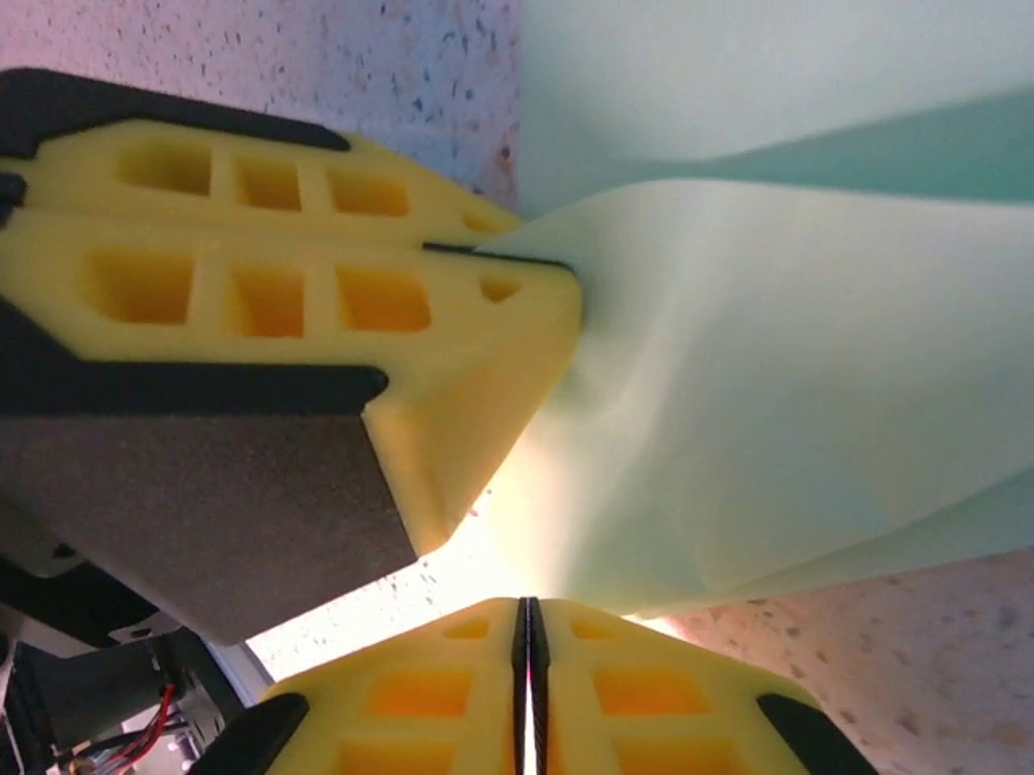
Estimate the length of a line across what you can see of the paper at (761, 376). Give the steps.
True size ≈ 4.9 cm
Edges: (758, 184), (765, 575)
Size in pixels = √((765 − 758)² + (575 − 184)²) = 391 px
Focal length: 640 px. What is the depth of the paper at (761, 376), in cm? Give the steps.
Distance = focal length × true size ÷ size in pixels = 640 × 4.9 ÷ 391 = 8.0 cm
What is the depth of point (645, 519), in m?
0.095
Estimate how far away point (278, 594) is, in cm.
7.6
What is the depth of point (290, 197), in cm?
8.0
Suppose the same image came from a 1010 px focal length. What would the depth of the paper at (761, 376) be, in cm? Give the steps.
Distance = focal length × true size ÷ size in pixels = 1010 × 4.9 ÷ 391 = 12.7 cm
